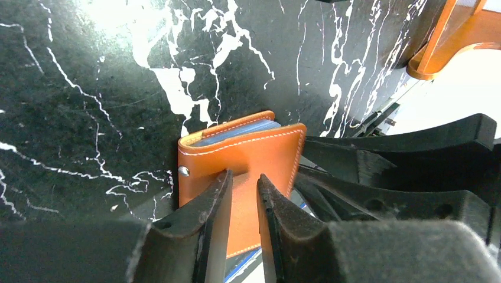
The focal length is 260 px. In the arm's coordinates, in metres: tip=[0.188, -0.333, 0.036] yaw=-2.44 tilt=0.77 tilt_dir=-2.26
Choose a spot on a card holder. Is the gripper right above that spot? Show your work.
Card holder: pixel (260, 152)
Where the gripper would land: (237, 170)
Error right in the image ≈ 0.016 m
Error up in the image ≈ 0.006 m
Image right, in the arm's axes = (cos(yaw), sin(yaw)) = (cos(-2.44), sin(-2.44)) = (-0.764, -0.645)
Image up, in the arm's axes = (-sin(yaw), cos(yaw)) = (0.645, -0.764)
Move = error right × image right + error up × image up = 0.016 × (-0.764, -0.645) + 0.006 × (0.645, -0.764) = (-0.008, -0.015) m
New position = tip + move = (0.188, -0.333) + (-0.008, -0.015) = (0.180, -0.348) m
Distance to move = √((-0.008)² + (-0.015)²) = 0.017 m
Lined up (within 0.02 m)? 0.017 < 0.02, so yes
